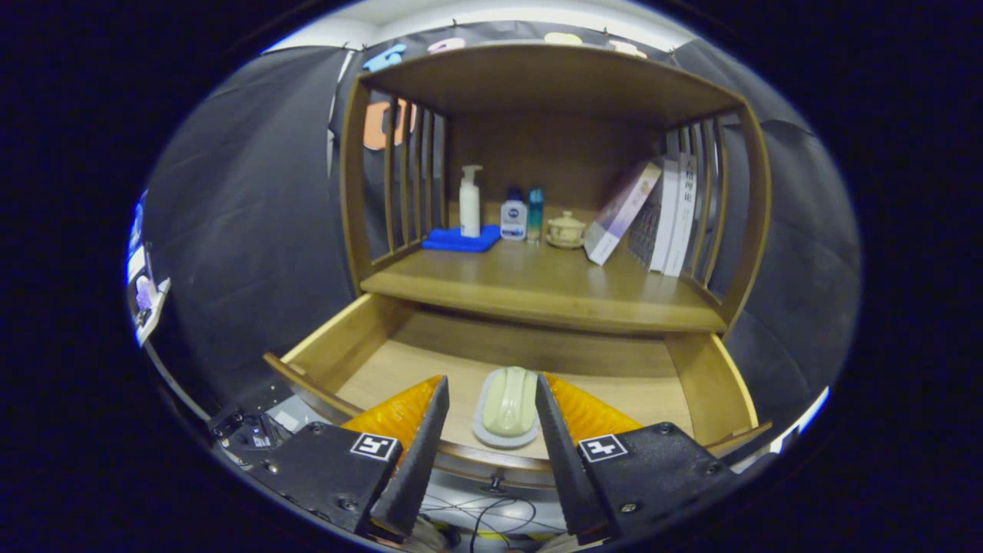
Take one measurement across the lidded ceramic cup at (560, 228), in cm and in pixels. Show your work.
Physical span ≈ 8.5 cm
Edge pixels: (544, 225), (583, 233)
Span in pixels = √((583 − 544)² + (233 − 225)²) = 40 px
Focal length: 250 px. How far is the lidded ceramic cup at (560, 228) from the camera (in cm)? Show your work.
Depth = focal length × physical span / span in pixels = 250 × 8.5 / 40 = 53.1 cm
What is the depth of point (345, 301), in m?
1.069
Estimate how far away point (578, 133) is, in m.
0.442
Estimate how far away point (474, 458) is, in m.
0.117
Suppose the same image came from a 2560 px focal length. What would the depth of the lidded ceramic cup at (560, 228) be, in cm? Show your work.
Depth = focal length × physical span / span in pixels = 2560 × 8.5 / 40 = 544.0 cm
